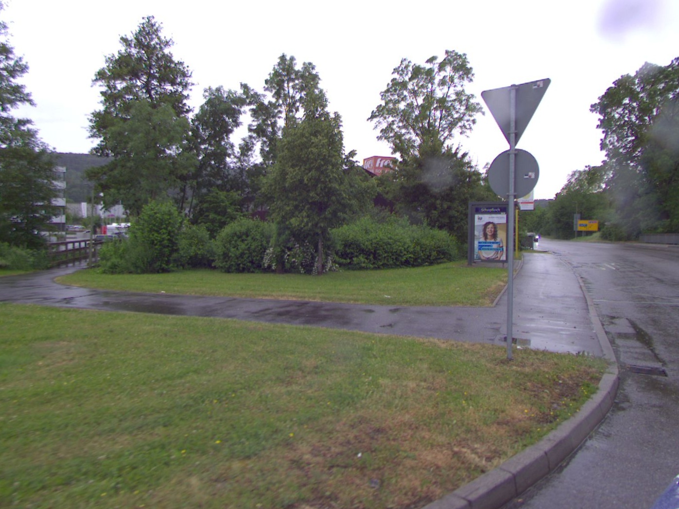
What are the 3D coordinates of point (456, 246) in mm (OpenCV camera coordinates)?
(6836, -504, 29126)

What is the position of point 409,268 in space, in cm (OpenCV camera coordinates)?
(285, 55, 2036)

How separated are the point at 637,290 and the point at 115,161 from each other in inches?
1019

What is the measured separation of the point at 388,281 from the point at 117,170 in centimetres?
1687

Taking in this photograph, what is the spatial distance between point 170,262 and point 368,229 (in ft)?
29.7

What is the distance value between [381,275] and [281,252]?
159 inches

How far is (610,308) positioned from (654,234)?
51.0 m

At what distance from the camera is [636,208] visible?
199 feet

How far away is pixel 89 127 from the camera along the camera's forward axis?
29.4 meters

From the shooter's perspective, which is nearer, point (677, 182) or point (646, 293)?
point (646, 293)

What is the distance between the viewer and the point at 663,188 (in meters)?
55.2

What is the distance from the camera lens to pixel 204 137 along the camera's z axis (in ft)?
106

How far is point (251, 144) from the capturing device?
3676cm

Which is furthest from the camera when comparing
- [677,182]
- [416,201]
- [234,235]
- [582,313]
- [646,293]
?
[677,182]

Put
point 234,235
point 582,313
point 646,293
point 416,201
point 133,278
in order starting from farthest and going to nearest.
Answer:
point 416,201
point 234,235
point 133,278
point 646,293
point 582,313

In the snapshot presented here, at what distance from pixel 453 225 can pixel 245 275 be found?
1401 centimetres

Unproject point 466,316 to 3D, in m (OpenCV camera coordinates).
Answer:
(2.45, 1.16, 9.61)

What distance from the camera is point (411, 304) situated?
433 inches

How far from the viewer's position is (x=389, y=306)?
10789mm

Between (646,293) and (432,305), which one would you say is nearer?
(432,305)

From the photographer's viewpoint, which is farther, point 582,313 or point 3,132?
point 3,132

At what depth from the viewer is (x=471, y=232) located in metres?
19.5

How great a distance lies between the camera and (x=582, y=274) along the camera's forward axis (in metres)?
18.3
